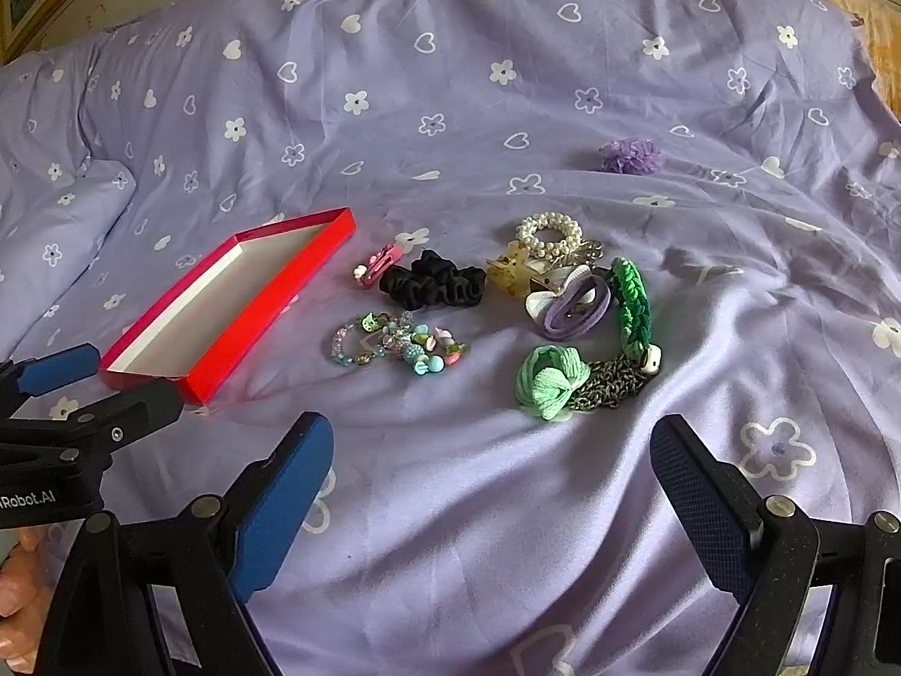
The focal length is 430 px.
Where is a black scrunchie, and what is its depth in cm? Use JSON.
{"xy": [434, 282], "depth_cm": 33.3}
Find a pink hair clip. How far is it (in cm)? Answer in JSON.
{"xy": [368, 273], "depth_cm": 37.5}
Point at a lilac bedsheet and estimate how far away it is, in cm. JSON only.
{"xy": [481, 561], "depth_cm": 15.5}
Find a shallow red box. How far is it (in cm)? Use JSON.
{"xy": [196, 333], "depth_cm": 37.0}
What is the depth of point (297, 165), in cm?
64.9
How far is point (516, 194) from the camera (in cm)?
45.7
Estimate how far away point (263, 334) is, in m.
0.331
